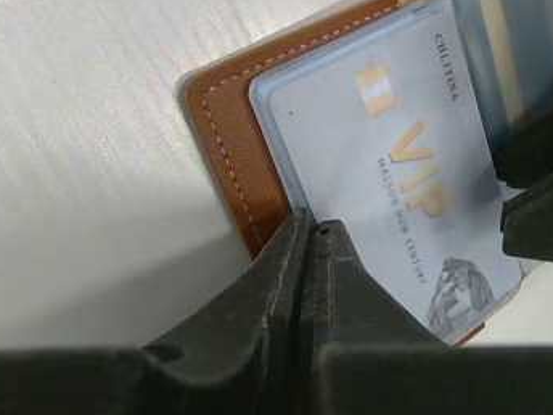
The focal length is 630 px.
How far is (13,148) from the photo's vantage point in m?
0.123

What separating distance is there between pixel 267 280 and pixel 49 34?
0.208ft

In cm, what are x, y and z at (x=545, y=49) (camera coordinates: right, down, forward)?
(7.5, -4.4, 16.6)

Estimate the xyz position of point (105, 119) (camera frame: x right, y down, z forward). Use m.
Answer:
(-0.034, -0.018, 0.129)

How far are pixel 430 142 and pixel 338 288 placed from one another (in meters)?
0.075

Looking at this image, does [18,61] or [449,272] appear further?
[449,272]

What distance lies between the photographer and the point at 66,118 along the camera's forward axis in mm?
126

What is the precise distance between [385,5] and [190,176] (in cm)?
6.4

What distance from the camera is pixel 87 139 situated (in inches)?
5.07

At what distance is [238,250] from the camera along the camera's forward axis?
0.151 metres

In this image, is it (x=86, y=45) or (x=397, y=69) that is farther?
(x=397, y=69)

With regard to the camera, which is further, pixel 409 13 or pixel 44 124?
pixel 409 13

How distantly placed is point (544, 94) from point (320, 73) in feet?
0.236

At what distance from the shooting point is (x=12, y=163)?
0.123 metres

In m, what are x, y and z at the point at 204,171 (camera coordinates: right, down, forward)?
(-0.016, -0.008, 0.142)

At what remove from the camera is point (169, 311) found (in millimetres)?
146

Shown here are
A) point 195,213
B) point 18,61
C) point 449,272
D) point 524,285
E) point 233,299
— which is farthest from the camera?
point 524,285

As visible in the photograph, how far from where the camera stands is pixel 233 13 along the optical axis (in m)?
0.137

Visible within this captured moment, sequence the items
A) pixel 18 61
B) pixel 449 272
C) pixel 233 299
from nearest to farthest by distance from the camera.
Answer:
pixel 233 299, pixel 18 61, pixel 449 272

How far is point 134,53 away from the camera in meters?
0.129

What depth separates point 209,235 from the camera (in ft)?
0.480

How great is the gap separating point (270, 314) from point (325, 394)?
2.19 inches

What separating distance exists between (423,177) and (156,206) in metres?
0.068
